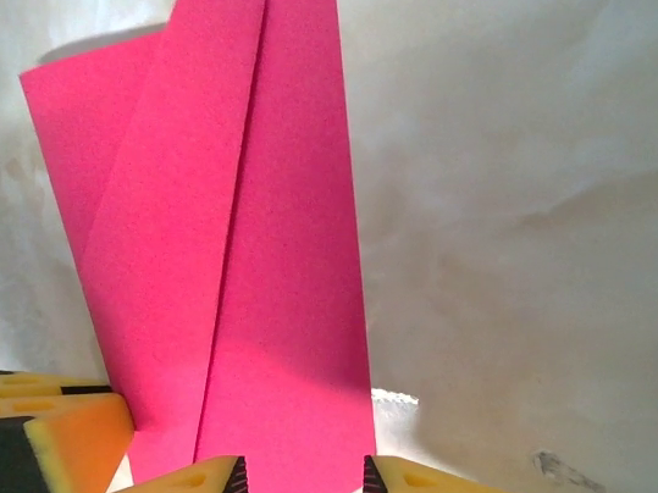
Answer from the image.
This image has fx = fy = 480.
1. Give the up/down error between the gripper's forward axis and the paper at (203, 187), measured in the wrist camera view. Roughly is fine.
Up by 5 cm.
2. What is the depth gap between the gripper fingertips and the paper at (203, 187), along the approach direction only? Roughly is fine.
4 cm.
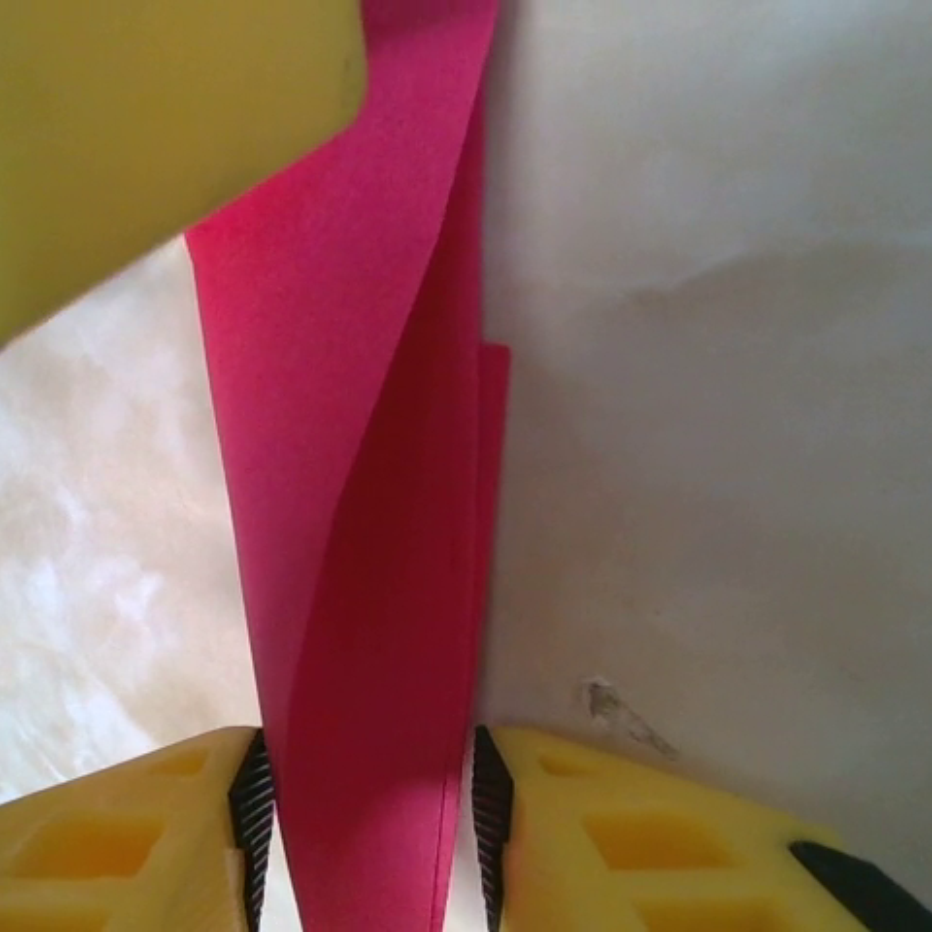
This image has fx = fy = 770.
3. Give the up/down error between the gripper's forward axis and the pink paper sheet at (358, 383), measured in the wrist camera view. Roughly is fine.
Up by 4 cm.
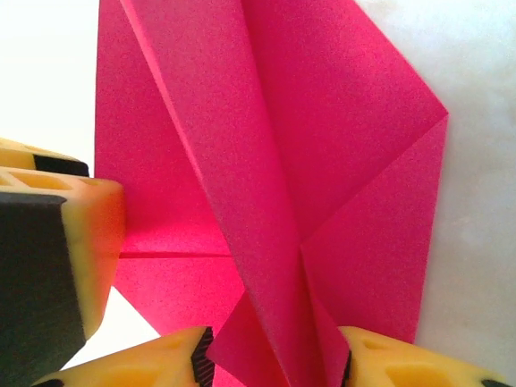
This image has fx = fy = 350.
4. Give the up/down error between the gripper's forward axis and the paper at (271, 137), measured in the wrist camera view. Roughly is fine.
Up by 5 cm.
